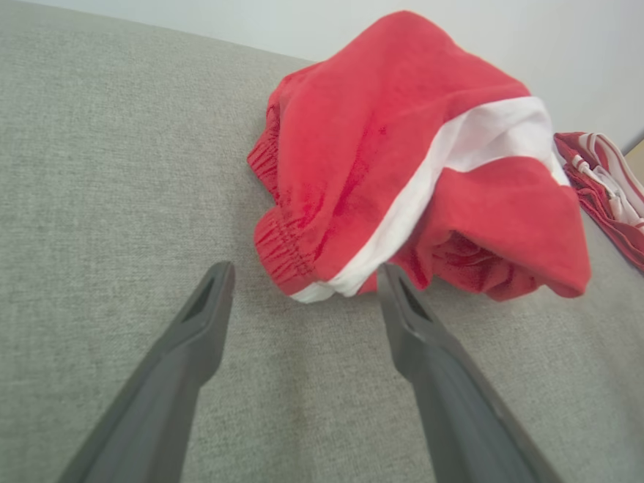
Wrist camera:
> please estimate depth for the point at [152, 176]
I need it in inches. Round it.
7in or so.
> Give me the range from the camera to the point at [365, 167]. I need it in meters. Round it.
Around 0.14m.
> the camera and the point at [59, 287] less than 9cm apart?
No
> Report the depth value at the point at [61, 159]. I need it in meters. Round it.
The depth is 0.15m.
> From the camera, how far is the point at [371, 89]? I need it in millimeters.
About 147mm.
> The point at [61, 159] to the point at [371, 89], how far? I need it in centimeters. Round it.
The distance is about 14cm.
